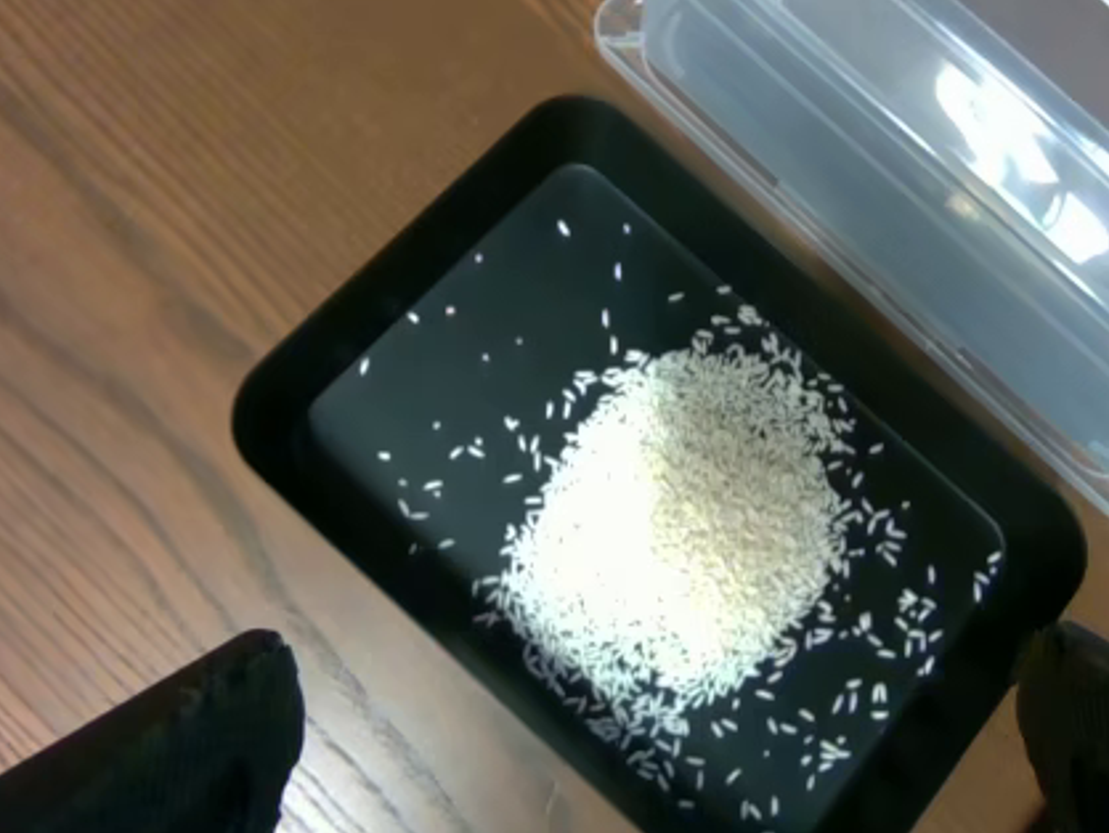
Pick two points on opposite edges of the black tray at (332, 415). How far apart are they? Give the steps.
True size ~ 28.7 cm
Opposite edges: (387, 249), (957, 758)
Apparent size = sqrt((957 - 387)**2 + (758 - 249)**2) = 764 px
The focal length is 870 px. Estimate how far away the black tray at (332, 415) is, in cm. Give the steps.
Distance from the camera = focal length * true size / apparent size = 870 * 28.7 / 764 = 32.7 cm
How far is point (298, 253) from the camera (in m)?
0.35
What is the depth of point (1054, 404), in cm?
34.6
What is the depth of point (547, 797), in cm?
31.2
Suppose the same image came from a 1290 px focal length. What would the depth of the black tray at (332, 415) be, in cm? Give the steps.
Distance from the camera = focal length * true size / apparent size = 1290 * 28.7 / 764 = 48.5 cm
